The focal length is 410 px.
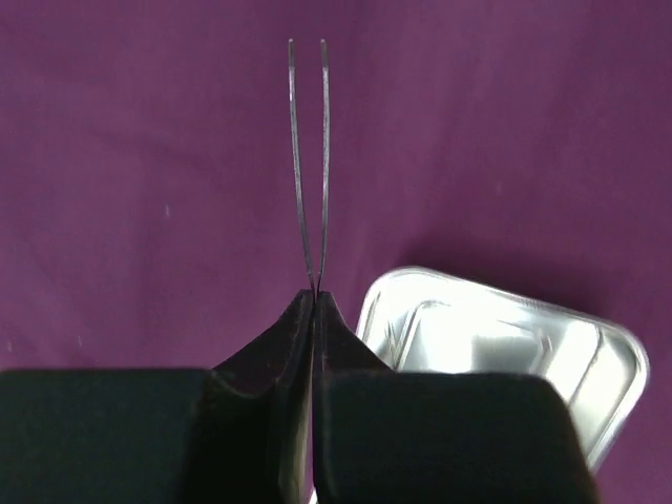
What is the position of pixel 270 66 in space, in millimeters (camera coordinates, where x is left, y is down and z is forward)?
(39, -115, 256)

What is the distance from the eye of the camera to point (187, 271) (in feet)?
1.01

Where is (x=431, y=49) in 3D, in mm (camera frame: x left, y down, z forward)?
(-57, -116, 235)

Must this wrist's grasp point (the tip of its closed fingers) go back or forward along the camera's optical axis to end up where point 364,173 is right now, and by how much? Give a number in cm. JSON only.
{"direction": "forward", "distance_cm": 11.4}

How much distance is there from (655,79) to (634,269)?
0.353ft

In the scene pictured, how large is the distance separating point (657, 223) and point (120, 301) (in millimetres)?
379

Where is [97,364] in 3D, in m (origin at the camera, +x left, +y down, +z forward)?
(0.206, 0.101, 0.354)

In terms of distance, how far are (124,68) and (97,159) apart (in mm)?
69

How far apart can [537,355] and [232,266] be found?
221 millimetres

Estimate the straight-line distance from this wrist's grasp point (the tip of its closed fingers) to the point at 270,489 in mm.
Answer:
88

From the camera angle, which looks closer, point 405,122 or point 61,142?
point 405,122

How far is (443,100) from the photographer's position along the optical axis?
241 mm

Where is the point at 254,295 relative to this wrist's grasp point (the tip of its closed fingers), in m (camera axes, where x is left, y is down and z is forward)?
(0.052, 0.015, 0.155)

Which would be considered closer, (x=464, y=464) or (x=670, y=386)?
(x=464, y=464)

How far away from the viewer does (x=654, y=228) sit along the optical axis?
9.32 inches

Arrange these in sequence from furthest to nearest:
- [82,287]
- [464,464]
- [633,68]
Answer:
[82,287] > [633,68] > [464,464]

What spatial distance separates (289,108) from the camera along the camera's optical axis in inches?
10.24

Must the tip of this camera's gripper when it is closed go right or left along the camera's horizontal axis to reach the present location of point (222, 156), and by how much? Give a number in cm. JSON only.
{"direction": "left", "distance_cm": 6.9}

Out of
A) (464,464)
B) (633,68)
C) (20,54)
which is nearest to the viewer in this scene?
(464,464)

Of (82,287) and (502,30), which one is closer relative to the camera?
(502,30)

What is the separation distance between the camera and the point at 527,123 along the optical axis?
235mm

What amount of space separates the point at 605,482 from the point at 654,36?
0.951ft

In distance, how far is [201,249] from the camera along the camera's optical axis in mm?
301

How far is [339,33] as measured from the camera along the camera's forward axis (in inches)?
9.54

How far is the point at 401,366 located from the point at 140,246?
0.22m

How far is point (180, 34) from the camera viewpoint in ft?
0.86

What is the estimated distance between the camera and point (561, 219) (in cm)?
24.6
